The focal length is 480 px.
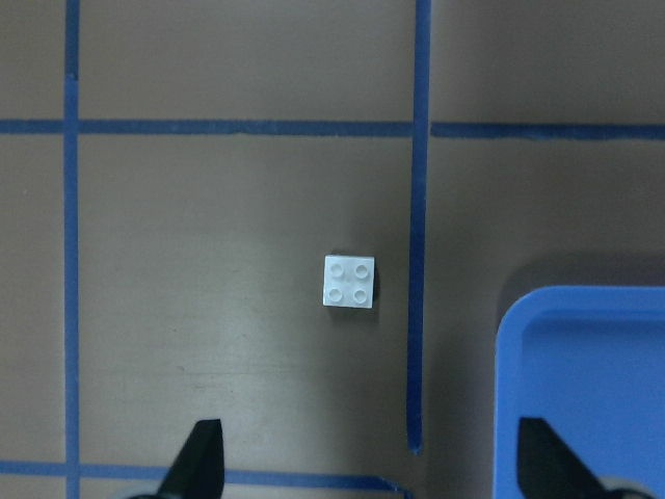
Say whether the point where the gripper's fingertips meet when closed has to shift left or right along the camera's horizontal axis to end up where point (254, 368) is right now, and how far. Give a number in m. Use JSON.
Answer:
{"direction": "left", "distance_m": 0.069}

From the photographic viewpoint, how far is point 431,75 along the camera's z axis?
319mm

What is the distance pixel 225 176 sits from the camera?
33.1 cm

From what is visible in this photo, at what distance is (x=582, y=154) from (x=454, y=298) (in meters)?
0.126

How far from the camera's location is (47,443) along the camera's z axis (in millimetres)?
346

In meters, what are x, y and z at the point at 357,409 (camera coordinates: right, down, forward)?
(0.016, 0.109, 0.333)

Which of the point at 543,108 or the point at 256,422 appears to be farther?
the point at 256,422

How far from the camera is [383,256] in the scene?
32.7 cm

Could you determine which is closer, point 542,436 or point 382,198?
point 542,436

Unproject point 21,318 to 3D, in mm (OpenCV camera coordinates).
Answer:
(-225, 48, 344)

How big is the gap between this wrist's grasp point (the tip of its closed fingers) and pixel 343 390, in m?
0.177

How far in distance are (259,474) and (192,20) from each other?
316 mm

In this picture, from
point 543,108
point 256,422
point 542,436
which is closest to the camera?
point 542,436

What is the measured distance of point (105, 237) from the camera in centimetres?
33.8

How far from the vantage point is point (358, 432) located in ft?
1.093

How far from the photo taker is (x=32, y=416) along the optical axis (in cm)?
34.6

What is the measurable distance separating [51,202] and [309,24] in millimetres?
217

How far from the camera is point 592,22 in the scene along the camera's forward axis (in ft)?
1.020

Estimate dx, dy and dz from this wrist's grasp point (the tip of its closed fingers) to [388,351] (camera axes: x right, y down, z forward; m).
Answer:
(0.024, 0.011, 0.170)

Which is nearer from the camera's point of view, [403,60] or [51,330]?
[403,60]

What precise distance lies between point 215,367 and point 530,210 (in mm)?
240

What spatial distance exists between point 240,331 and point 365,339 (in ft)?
0.285

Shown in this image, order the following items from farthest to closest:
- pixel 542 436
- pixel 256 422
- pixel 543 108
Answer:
pixel 256 422 > pixel 543 108 > pixel 542 436

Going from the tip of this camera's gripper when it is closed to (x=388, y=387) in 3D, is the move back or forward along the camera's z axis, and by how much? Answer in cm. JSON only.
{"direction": "forward", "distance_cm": 17.1}

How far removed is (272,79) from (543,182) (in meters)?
0.193

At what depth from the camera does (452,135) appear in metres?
0.321

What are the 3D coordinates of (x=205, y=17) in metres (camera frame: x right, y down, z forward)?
(-0.088, -0.159, 0.326)
